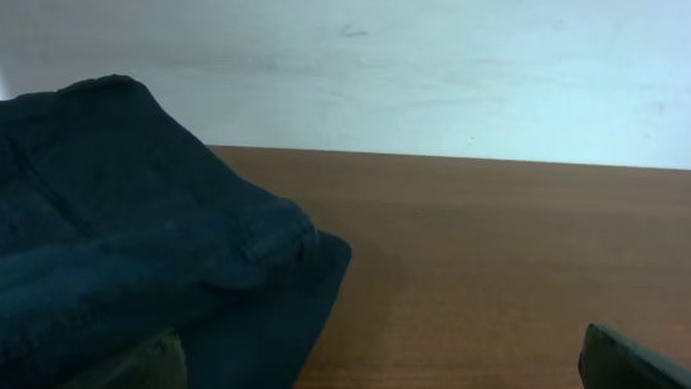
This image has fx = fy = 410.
With respect to the fingers, the navy fabric at pixel (140, 246) is located on the left.
Along the tool axis, the navy fabric at pixel (140, 246) sits beyond the tool tip by 9 centimetres.
